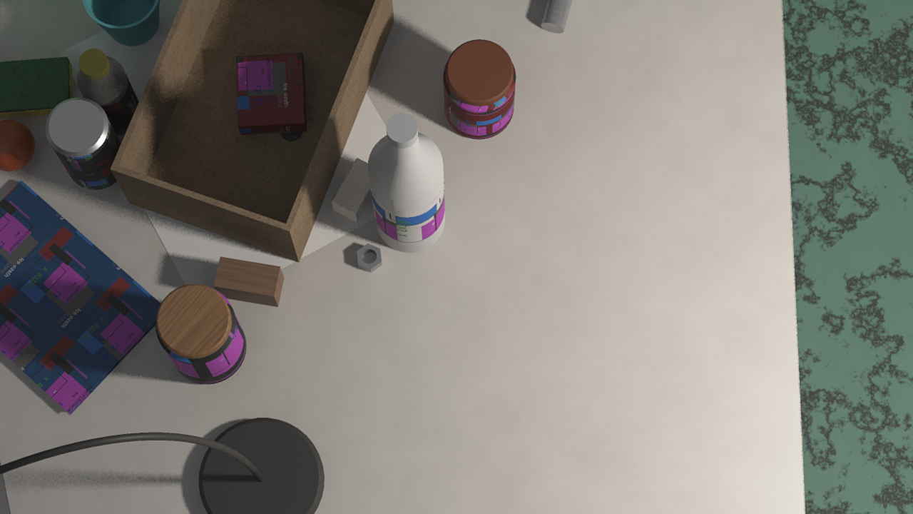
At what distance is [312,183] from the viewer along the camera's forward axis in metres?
2.055

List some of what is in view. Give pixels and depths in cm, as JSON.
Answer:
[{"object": "ball", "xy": [15, 145], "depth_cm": 211.8}, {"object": "bottle", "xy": [108, 88], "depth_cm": 205.9}]

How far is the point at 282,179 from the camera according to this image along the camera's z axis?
2157mm

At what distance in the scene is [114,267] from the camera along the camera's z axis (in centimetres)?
212.5

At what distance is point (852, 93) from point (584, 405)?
1172 millimetres

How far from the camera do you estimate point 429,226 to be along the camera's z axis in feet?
6.782

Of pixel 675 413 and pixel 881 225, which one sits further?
pixel 881 225

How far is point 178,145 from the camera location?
216.9 centimetres

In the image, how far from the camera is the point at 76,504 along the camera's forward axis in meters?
2.065

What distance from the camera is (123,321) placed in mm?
2109

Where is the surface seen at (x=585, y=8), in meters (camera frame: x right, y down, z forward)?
(0.146, -0.281, 2.215)

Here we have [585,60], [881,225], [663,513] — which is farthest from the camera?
[881,225]

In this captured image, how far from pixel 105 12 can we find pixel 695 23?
26.10 inches

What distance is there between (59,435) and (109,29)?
0.442m

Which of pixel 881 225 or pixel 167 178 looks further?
pixel 881 225

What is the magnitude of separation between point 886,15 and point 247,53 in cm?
130.3

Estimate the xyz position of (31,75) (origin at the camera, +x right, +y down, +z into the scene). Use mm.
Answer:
(-471, -201, 2169)

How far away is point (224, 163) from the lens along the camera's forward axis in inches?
85.14
